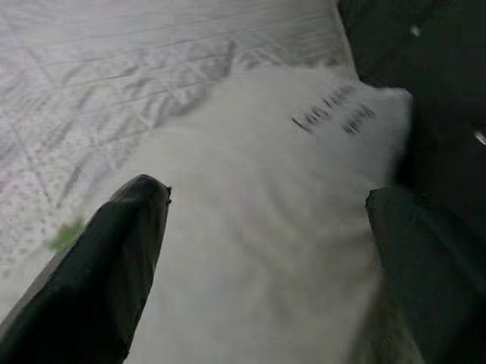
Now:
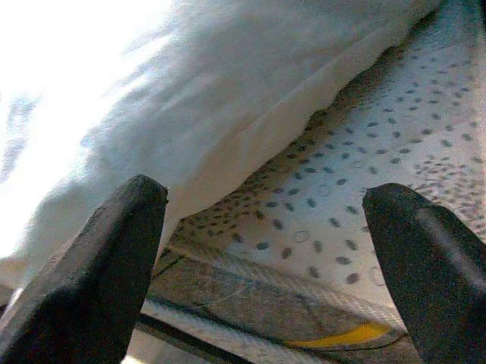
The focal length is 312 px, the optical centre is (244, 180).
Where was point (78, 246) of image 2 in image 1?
on the gripper
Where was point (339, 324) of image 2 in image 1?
out of view
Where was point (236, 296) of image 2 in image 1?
out of view
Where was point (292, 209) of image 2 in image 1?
out of view
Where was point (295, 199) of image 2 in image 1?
out of view
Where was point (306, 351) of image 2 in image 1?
out of view
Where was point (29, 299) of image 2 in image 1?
on the gripper
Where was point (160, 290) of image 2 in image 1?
out of view
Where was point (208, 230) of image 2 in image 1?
out of view
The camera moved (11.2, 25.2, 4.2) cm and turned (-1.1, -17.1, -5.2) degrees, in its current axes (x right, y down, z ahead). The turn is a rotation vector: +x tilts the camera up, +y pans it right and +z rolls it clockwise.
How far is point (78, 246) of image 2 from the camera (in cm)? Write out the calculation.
In image 1: it moves with the camera, so can't triangulate
Estimated depth ~ 6.3 cm
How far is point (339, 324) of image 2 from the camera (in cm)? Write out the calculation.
In image 1: out of view, so can't triangulate
Estimated depth ~ 18.7 cm
